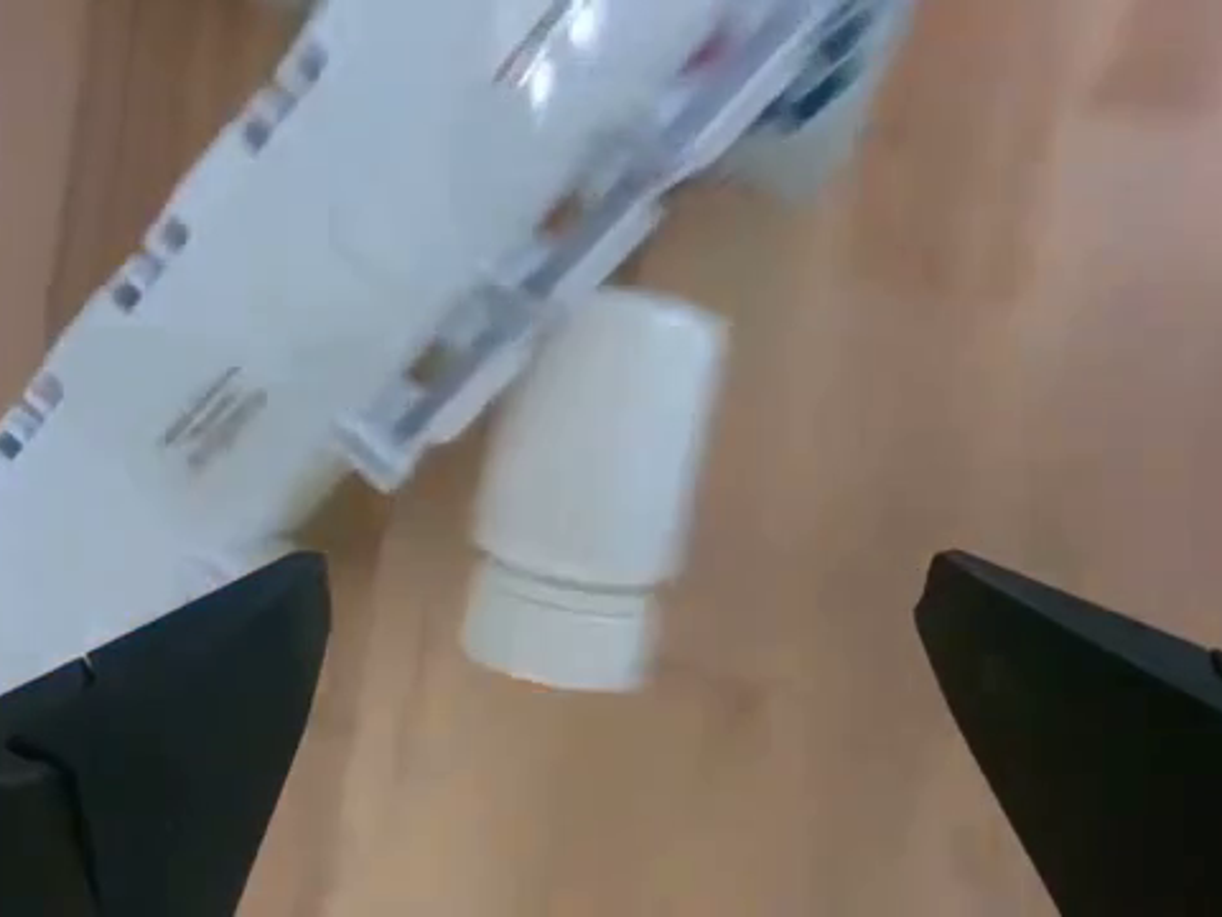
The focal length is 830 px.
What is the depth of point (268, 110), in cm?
13.3
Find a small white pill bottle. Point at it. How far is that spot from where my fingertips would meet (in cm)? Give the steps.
Where the fingertips would meet: at (648, 599), depth ≈ 10.9 cm
Small white pill bottle: at (599, 520), depth ≈ 16.8 cm
Forward = object depth − fingertip depth = 16.8 − 10.9 = 5.9 cm
Right of the fingertips ≈ -0.4 cm
Down from the fingertips ≈ -0.6 cm
Straight-line distance = √(forward² + right² + down²) = √(5.9² + (-0.4)² + (-0.6)²) = 5.9 cm
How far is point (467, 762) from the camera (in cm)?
19.9
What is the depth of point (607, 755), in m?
0.201
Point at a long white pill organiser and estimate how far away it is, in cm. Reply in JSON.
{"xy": [347, 306], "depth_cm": 14.2}
